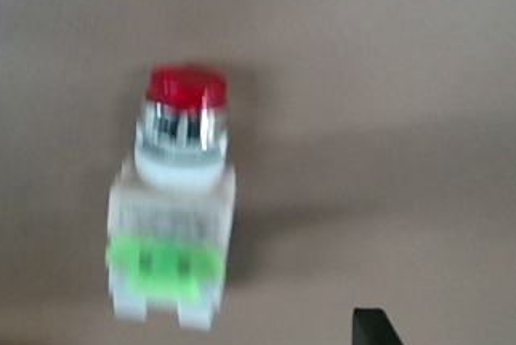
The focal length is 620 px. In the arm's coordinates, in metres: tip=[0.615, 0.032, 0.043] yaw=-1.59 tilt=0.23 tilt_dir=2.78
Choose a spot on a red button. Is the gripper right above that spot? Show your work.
Red button: at (172, 211)
Going straight down, the gripper lands at: (187, 257)
Gap right in the picture ~ -0.004 m
Gap up in the picture ~ 0.016 m
Picture right, in the arm's axes = (cos(yaw), sin(yaw)) = (cos(-1.59), sin(-1.59)) = (-0.019, -1.000)
Picture up, in the arm's axes = (-sin(yaw), cos(yaw)) = (1.000, -0.019)
Move = gap right * picture right + gap up * picture up = -0.004 * (-0.019, -1.000) + 0.016 * (1.000, -0.019) = (0.016, 0.004) m
Goal = tip + move = (0.615, 0.032) + (0.016, 0.004) = (0.631, 0.036) m
Length of the move = sqrt(0.016**2 + 0.004**2) = 0.016 m
Lined up (within 0.02 m)? 0.016 < 0.02, so yes
